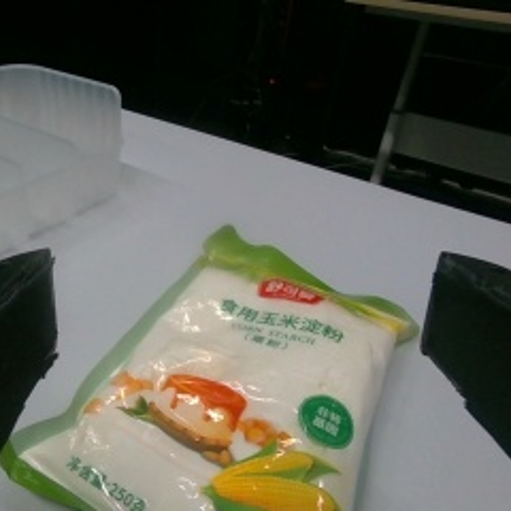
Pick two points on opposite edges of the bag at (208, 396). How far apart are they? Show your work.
Physical size ≈ 13.4 cm
Endpoints: (110, 349), (360, 469)
Size in pixels = √((360 − 110)² + (469 − 349)²) = 277 px
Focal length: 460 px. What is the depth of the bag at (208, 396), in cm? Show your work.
Depth = focal length × physical size ÷ size in pixels = 460 × 13.4 ÷ 277 = 22.3 cm
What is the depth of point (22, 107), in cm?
45.3
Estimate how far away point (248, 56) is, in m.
1.798
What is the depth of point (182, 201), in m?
0.435
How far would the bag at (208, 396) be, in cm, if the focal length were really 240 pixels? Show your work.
Depth = focal length × physical size ÷ size in pixels = 240 × 13.4 ÷ 277 = 11.6 cm
